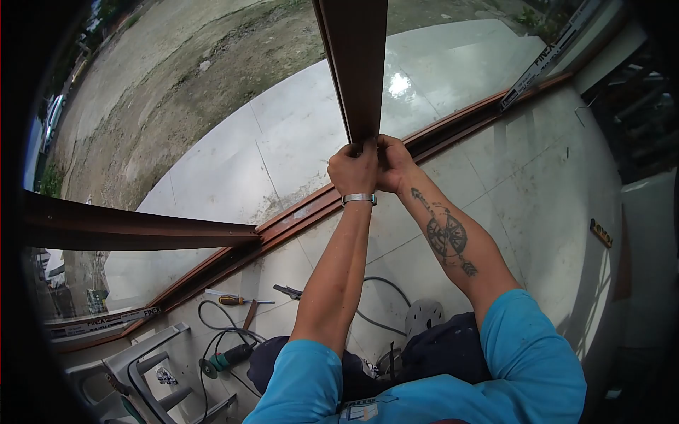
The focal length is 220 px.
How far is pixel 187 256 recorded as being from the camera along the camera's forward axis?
0.63 m

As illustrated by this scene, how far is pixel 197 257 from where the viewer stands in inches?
25.33

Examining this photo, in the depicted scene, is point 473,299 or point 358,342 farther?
point 358,342

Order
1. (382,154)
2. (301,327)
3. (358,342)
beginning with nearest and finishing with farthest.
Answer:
(301,327) → (382,154) → (358,342)

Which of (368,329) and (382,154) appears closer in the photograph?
(382,154)

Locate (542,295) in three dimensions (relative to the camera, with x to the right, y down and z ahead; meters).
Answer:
(0.733, 0.351, 0.590)

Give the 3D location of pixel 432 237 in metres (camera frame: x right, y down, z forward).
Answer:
(0.112, 0.044, 0.322)

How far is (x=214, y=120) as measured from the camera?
1.02 metres

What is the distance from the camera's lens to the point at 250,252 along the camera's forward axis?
61.9 centimetres

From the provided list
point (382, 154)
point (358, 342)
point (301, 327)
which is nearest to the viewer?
point (301, 327)

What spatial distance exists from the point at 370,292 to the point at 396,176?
38.8 cm

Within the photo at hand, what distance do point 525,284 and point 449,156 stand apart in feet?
1.80

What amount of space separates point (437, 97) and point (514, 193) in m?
0.43

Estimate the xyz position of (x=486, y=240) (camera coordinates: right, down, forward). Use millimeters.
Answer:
(186, 47, 279)

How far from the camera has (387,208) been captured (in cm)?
63.2

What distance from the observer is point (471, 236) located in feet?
0.94

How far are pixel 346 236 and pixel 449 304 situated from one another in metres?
0.49

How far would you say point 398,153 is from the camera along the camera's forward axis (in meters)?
0.36

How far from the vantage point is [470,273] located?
10.96 inches

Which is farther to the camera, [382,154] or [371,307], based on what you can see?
[371,307]

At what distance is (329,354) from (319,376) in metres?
0.04

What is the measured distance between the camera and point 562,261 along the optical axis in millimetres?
588

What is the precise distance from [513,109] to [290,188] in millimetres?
890
